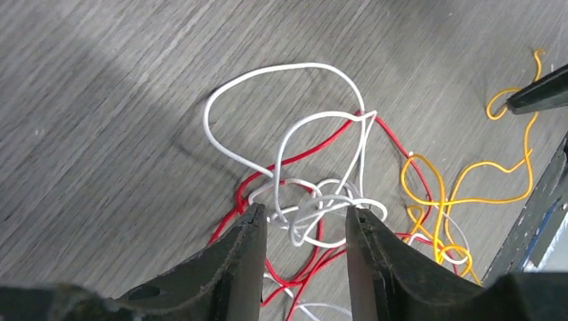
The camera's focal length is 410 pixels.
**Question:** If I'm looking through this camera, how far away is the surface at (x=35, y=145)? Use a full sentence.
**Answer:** From where the picture was taken, the surface at (x=35, y=145) is about 12.6 centimetres away.

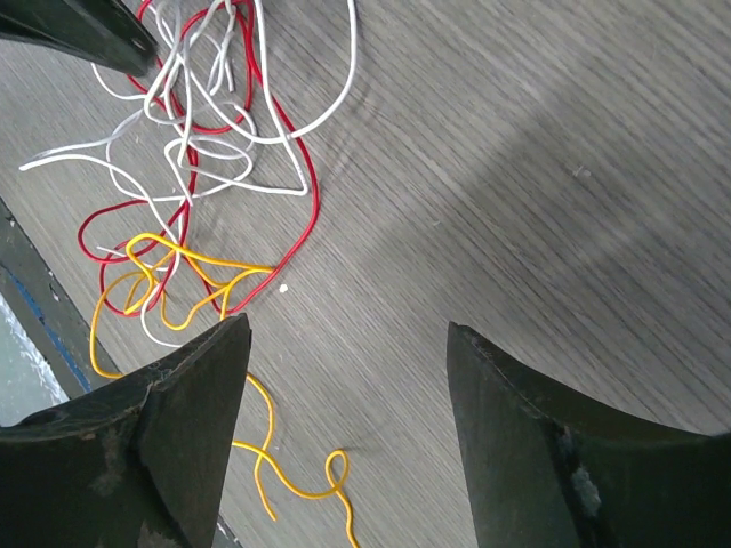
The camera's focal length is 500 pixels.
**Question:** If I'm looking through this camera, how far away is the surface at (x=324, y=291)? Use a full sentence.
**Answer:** From where the picture was taken, the surface at (x=324, y=291) is about 20.7 centimetres away.

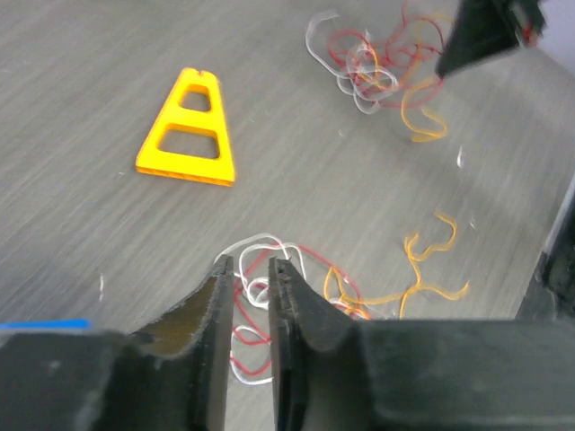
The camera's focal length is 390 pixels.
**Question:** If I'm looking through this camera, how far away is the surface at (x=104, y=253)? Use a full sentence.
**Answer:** From where the picture was taken, the surface at (x=104, y=253) is about 35.0 centimetres away.

